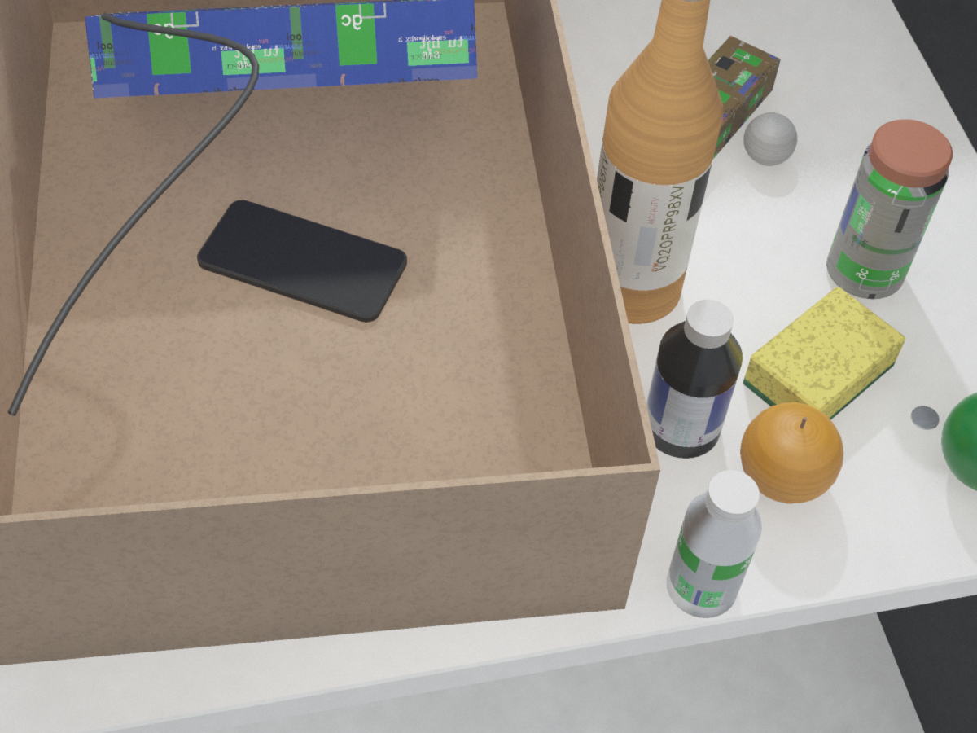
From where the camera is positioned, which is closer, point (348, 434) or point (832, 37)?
point (348, 434)

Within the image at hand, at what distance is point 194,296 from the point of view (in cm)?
107.6

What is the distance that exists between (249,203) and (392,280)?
0.14 m

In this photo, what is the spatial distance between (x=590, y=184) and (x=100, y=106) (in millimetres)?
472

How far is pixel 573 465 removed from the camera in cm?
100.2

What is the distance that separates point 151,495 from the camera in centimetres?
97.4

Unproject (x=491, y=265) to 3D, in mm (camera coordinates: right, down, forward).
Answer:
(2, -77, 1106)

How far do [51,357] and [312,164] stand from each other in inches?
10.28

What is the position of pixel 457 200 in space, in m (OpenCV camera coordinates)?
(-0.024, -0.131, 1.143)

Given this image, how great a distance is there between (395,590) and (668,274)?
317 mm

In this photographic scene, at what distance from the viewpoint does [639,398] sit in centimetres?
83.3

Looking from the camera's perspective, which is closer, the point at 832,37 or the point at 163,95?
the point at 163,95

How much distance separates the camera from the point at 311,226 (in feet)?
3.64

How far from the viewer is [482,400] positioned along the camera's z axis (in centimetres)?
103.1

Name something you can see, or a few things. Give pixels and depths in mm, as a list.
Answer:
- coin (925, 418): 1039 mm
- box (285, 47): 1037 mm

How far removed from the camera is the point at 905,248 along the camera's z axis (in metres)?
1.05

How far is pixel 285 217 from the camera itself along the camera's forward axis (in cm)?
111.5

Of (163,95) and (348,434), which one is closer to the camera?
(348,434)
